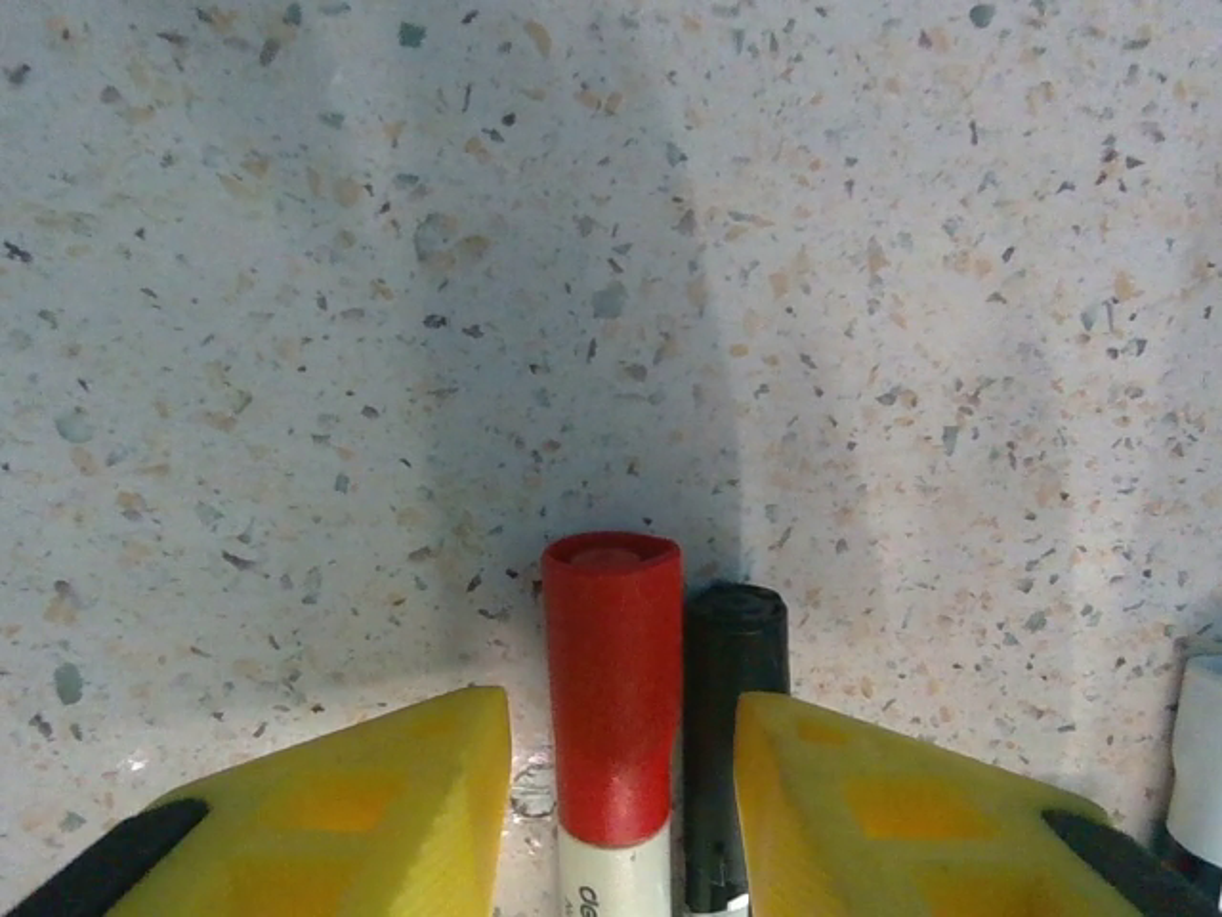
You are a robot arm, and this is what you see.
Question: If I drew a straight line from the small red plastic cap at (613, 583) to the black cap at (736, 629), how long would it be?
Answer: Around 0.019 metres, point to point.

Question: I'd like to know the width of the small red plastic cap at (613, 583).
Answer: roughly 0.017 metres

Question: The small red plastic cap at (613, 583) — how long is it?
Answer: I'd put the small red plastic cap at (613, 583) at 0.040 metres.

